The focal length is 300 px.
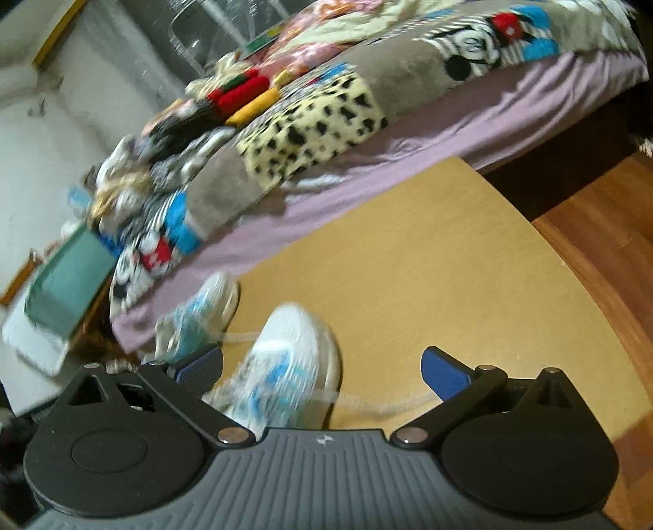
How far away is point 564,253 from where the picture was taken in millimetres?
550

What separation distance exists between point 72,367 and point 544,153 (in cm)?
210.2

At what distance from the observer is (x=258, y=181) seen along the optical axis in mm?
595

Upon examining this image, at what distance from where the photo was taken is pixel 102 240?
1322mm

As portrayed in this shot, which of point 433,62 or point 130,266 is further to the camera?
point 130,266

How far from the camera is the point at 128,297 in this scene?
0.719 meters

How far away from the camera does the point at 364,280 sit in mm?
428

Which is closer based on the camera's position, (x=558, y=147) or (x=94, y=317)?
(x=558, y=147)

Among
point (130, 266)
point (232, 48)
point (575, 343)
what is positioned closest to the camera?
point (575, 343)

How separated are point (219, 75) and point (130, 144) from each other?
36.8 cm

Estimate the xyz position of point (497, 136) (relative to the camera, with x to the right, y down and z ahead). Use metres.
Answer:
(0.368, -0.292, 0.512)

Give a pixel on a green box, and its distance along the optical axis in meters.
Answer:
(69, 285), 1.018 meters

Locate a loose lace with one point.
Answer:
(384, 406)

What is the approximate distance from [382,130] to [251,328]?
460 millimetres

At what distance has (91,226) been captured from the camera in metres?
1.296

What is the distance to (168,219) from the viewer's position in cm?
65.5

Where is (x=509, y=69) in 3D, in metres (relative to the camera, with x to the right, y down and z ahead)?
(0.412, -0.455, 0.455)

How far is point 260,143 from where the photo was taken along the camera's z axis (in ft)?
1.868

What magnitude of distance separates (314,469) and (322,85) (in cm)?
72.4
